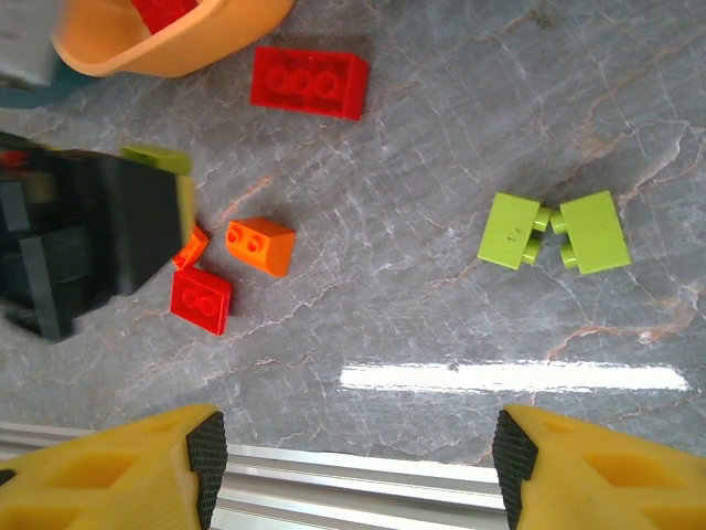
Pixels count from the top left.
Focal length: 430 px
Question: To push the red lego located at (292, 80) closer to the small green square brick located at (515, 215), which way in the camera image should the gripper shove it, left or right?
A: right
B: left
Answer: A

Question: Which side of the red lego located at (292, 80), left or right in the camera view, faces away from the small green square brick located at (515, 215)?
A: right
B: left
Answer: B

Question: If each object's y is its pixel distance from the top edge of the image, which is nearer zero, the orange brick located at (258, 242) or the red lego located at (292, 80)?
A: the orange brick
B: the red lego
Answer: B

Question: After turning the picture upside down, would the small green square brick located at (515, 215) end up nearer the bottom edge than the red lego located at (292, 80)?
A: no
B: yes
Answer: A

